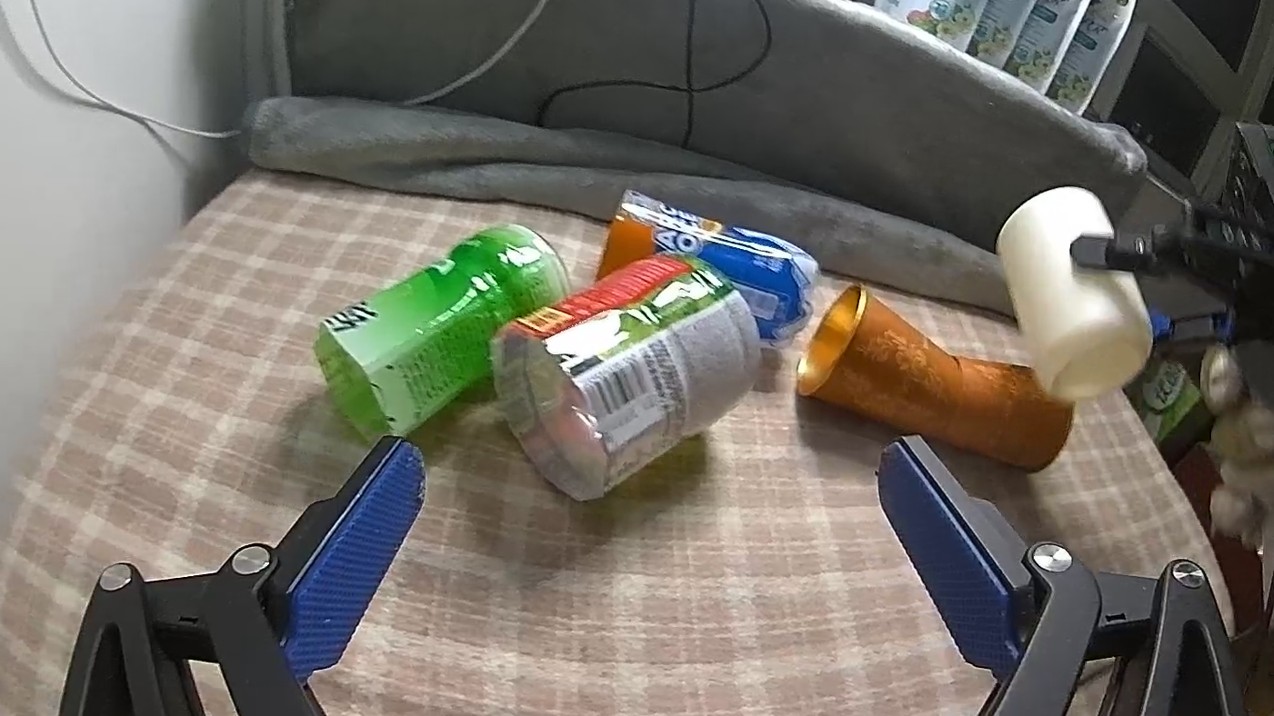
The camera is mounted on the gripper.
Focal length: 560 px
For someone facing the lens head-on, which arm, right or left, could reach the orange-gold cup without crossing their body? Left
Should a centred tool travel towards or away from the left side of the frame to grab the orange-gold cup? Away from
